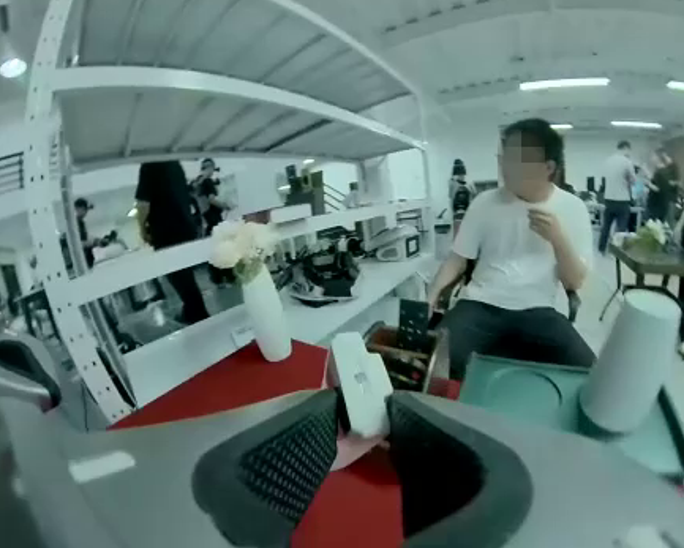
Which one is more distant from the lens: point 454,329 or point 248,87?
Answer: point 454,329
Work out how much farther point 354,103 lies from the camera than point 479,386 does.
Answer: around 1388 millimetres
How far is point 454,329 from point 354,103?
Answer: around 1747 millimetres
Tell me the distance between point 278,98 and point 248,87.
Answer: around 108 millimetres
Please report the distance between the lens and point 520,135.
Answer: around 640 millimetres
